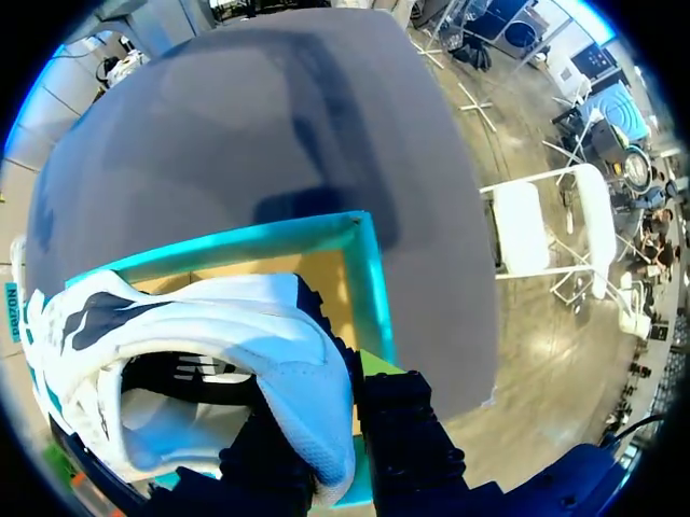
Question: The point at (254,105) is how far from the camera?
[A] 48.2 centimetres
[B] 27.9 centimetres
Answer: [B]

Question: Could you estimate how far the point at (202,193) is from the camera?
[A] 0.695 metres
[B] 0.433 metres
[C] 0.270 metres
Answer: [C]

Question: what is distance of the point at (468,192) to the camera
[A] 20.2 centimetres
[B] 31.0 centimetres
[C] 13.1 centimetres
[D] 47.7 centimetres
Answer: [B]

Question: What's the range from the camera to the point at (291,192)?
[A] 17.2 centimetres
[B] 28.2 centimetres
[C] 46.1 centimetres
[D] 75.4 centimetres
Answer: [B]

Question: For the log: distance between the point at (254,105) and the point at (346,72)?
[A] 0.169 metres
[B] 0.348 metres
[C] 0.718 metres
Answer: [A]

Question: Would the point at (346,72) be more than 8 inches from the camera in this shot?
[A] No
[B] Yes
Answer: [B]

